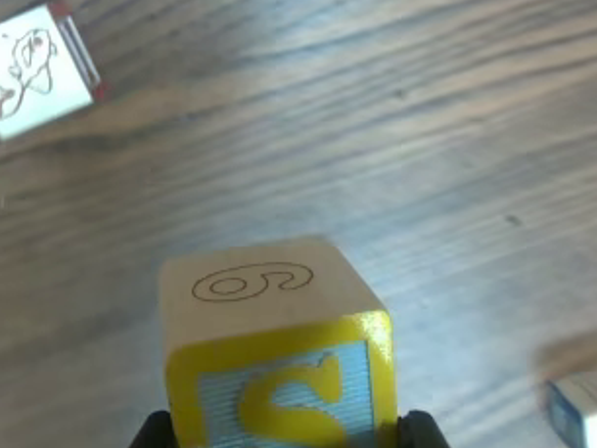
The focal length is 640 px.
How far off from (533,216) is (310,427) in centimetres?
19.4

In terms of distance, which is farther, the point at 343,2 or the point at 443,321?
the point at 443,321

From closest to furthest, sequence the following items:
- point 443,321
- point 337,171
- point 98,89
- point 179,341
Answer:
point 179,341 < point 98,89 < point 337,171 < point 443,321

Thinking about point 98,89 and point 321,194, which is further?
point 321,194

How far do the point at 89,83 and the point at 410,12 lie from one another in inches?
4.35

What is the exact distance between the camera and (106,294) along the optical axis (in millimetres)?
240

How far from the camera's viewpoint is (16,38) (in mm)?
179

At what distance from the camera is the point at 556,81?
0.774 ft

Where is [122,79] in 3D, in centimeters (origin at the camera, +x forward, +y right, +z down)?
(21.5, -6.0, -4.9)

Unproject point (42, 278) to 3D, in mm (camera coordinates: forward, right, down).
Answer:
(234, -96, 21)

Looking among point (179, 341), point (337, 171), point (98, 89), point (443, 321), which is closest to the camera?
point (179, 341)

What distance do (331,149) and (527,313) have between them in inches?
4.37

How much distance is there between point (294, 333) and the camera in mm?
81

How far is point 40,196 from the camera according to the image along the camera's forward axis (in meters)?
0.224

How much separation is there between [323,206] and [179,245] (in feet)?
0.184

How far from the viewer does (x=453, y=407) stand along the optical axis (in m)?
0.279

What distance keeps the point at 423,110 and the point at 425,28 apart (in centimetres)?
2.9

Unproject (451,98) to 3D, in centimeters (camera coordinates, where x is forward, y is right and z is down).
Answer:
(23.3, 5.5, -4.5)

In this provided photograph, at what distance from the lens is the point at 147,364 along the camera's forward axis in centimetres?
25.2

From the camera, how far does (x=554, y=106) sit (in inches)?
9.40

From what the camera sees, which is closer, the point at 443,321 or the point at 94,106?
the point at 94,106

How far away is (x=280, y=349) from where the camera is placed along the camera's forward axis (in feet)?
0.265

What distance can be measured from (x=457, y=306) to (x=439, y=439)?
184mm
